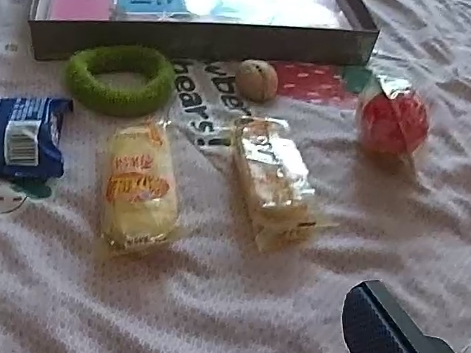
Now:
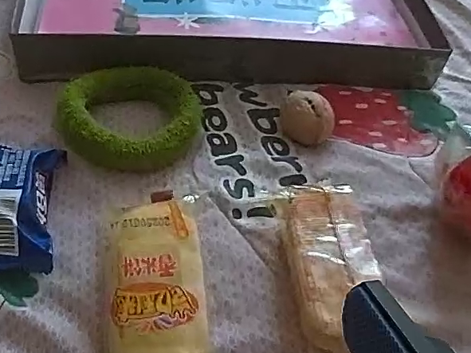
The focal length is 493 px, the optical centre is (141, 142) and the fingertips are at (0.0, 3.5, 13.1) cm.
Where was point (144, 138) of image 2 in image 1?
[131, 90]
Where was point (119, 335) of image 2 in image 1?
[112, 206]
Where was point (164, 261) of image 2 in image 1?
[144, 159]
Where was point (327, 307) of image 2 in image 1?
[264, 189]
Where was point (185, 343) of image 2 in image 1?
[159, 210]
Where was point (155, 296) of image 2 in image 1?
[138, 180]
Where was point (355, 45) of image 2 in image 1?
[298, 28]
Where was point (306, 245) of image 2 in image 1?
[249, 152]
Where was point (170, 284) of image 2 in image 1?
[148, 173]
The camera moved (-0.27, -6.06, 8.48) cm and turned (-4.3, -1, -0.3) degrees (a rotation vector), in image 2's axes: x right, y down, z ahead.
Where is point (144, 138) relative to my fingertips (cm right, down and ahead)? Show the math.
Match in image 1: (131, 90)
Lens distortion: small
Corrected for the turn = (131, 90) rotated by (4.3, 1, 0.3) degrees = (140, 52)
Disparity in y = 52 − 138 = -86 px
Pixels from centre = 52 − 142 = -90 px
Depth = (focal length × move down − pixels from centre × move ahead) / disparity = (493 × (-6.06) − (-90) × 8.48) / (-86) = (-2987.58 − (-763.2)) / (-86) = -2224.38 / (-86) = 25.9 cm
Right of the camera = (x − centre x) × depth / focal length = (144 − 141) × 25.9 / 493 = 0.2 cm
Down from the camera = (y − centre y) × depth / focal length = (138 − 142) × 25.9 / 493 = -0.2 cm
From the fingertips = (right, down, depth) − fingertips = (0.2, -0.2, 25.9) − (0.0, 3.5, 13.1) = (0.2, -3.7, 12.8) cm
Would closing now pinch that exact spot? no
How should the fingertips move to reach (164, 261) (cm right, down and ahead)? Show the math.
Match in image 1: (144, 159)
Lens distortion: small
Corrected for the turn = (144, 159) rotated by (4.3, 1, 0.3) degrees = (153, 122)
Disparity in y = 122 − 261 = -139 px
Pixels from centre = 122 − 142 = -20 px
Depth = (focal length × move down − pixels from centre × move ahead) / disparity = (493 × (-6.06) − (-20) × 8.48) / (-139) = (-2987.58 − (-169.6)) / (-139) = -2817.98 / (-139) = 20.3 cm
Right of the camera = (x − centre x) × depth / focal length = (164 − 141) × 20.3 / 493 = 0.9 cm
Down from the camera = (y − centre y) × depth / focal length = (261 − 142) × 20.3 / 493 = 4.9 cm
From the fingertips = (right, down, depth) − fingertips = (0.9, 4.9, 20.3) − (0.0, 3.5, 13.1) = (0.9, 1.4, 7.2) cm
Would closing now pinch that exact spot? no
